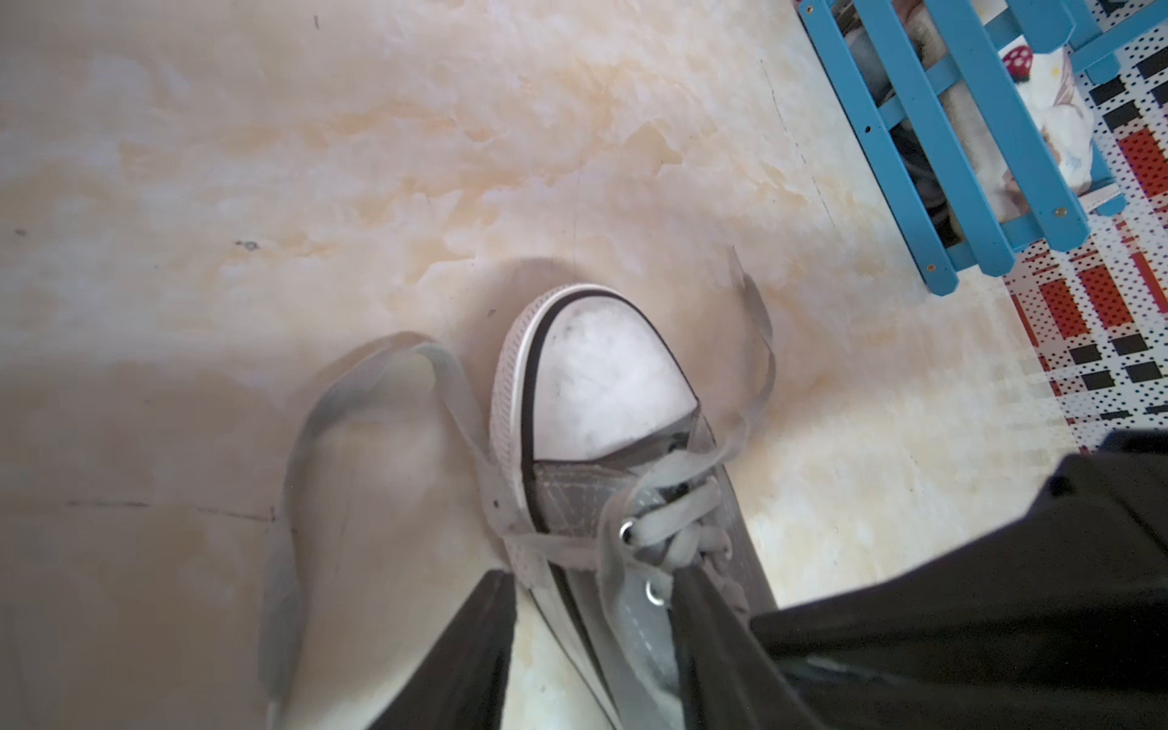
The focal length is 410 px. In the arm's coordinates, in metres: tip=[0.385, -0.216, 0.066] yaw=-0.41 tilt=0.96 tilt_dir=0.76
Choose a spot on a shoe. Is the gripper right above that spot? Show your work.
Shoe: at (606, 454)
Spot straight below the gripper: (546, 583)
Offset right in the image ≈ 0.012 m
Offset up in the image ≈ 0.032 m
Image right, in the arm's axes = (cos(yaw), sin(yaw)) = (cos(-0.41), sin(-0.41)) = (0.917, -0.399)
Image up, in the arm's axes = (-sin(yaw), cos(yaw)) = (0.399, 0.917)
Move = offset right × image right + offset up × image up = 0.012 × (0.917, -0.399) + 0.032 × (0.399, 0.917) = (0.024, 0.025) m
New position = tip + move = (0.385, -0.216) + (0.024, 0.025) = (0.409, -0.191) m
Length of the move = √(0.024² + 0.025²) = 0.035 m
Lined up (within 0.02 m)? 0.035 ≥ 0.02, so no
